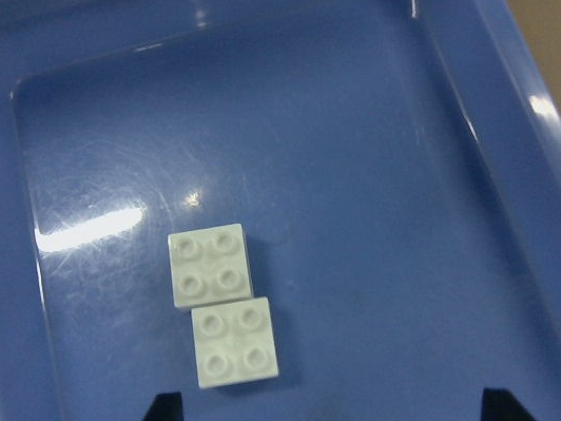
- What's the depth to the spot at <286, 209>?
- The camera is 0.231 meters from the spot at <286, 209>.
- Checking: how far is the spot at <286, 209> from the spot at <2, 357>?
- 0.133 meters or so.
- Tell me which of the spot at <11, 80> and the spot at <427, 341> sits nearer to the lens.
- The spot at <427, 341>, I think.
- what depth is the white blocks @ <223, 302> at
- About 0.201 meters from the camera.
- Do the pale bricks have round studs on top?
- Yes, they do.
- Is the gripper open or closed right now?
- It's open.
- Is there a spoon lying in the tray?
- No, there isn't a spoon in the tray.
